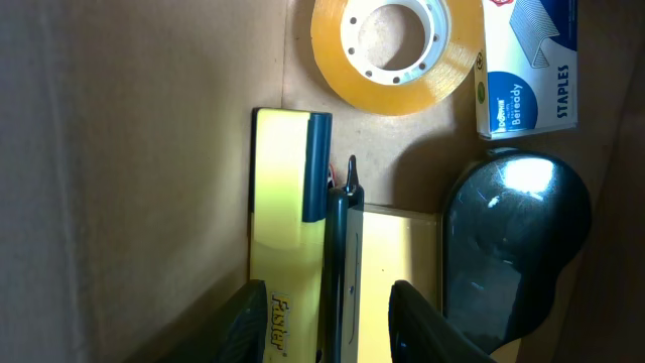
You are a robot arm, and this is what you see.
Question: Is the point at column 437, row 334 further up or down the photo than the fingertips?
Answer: down

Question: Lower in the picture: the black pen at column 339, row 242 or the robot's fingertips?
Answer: the robot's fingertips

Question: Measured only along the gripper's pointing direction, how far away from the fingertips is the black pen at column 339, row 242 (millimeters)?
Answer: 19

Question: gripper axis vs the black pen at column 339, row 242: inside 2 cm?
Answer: yes

